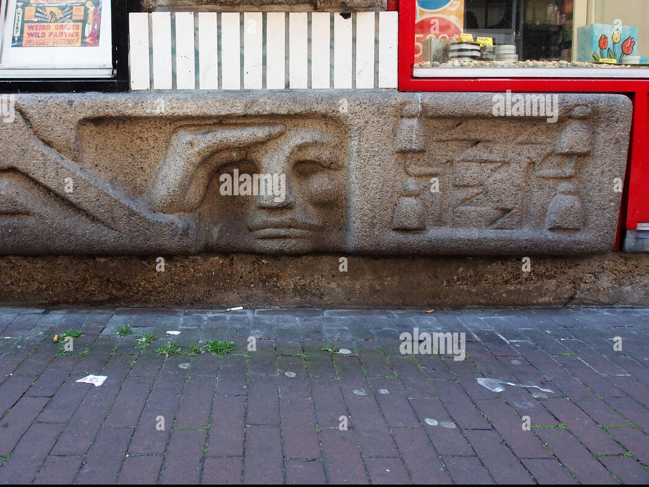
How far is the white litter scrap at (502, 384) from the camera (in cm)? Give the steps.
Edges: (476, 380), (553, 393)
Real size ≈ 39.0 cm
Size in the image = √((553 − 476)² + (393 − 380)²) = 78 px
Focal length ≈ 590 px
Depth = focal length × real size ÷ size in the image = 590 × 39.0 ÷ 78 = 295.0 cm
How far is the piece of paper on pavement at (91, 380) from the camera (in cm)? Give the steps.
Edges: (77, 379), (104, 382)
Real size ≈ 14.0 cm
Size in the image = √((104 − 77)² + (382 − 379)²) = 27 px
Depth = focal length × real size ÷ size in the image = 590 × 14.0 ÷ 27 = 305.9 cm
